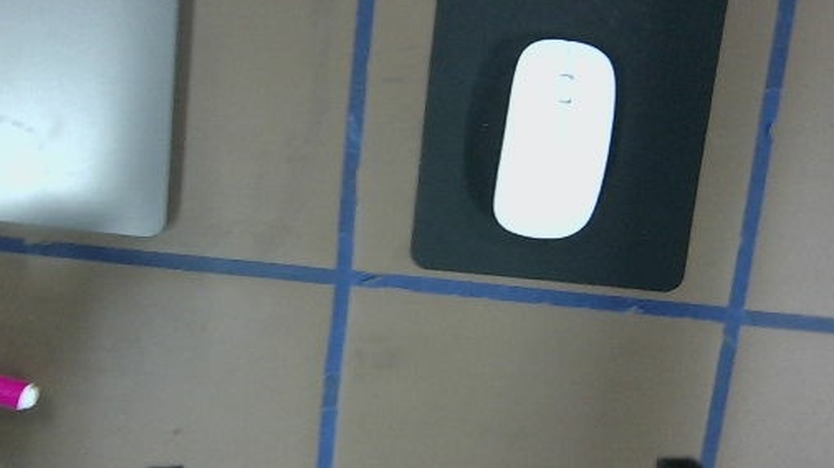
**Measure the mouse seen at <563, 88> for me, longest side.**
I make the mouse seen at <563, 88> about 11.3 centimeters.

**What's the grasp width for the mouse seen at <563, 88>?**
It's about 5.9 centimeters across.

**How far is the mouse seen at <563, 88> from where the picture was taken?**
The mouse seen at <563, 88> sits about 42.0 centimeters away.

